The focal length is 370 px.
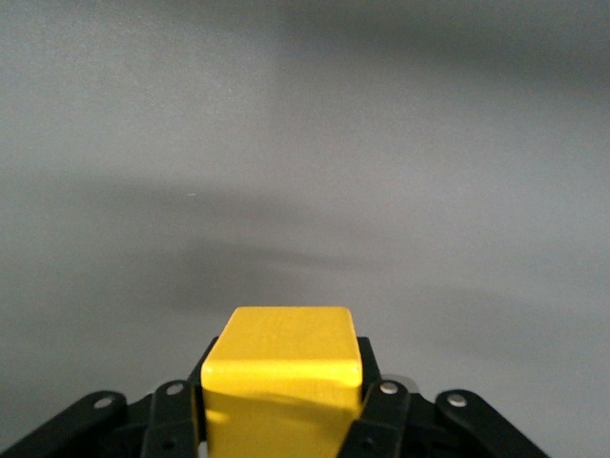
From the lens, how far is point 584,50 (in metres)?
0.288

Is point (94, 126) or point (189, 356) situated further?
point (189, 356)

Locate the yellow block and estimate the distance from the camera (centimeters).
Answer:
(282, 367), 11.0 centimeters

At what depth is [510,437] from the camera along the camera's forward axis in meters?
0.091

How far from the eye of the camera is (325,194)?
0.317 metres

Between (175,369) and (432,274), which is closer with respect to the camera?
(432,274)

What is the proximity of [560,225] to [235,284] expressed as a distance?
11.59 inches

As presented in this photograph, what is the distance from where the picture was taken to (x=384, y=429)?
8.9 cm

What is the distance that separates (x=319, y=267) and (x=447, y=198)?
0.126 meters

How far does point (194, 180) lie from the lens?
0.316 metres

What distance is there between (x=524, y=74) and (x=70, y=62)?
14.41 inches

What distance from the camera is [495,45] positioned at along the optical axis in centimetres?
28.8

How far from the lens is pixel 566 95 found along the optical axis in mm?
296

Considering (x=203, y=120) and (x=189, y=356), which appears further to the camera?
(x=189, y=356)

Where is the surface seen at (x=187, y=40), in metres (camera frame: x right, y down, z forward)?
(-0.095, -0.150, 0.290)

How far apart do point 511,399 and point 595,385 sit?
0.081 m

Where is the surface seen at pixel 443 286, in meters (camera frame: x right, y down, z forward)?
(0.125, 0.052, 0.337)

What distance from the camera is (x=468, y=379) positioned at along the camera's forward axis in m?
0.361
